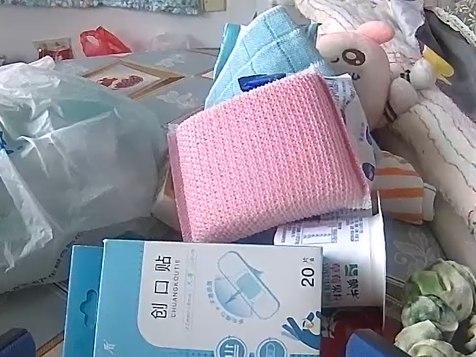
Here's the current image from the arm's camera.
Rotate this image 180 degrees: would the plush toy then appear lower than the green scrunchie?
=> yes
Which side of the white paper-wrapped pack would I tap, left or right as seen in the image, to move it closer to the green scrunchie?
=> left
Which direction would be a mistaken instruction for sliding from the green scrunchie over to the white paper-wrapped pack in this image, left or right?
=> right
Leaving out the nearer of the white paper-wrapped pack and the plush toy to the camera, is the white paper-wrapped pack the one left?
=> no
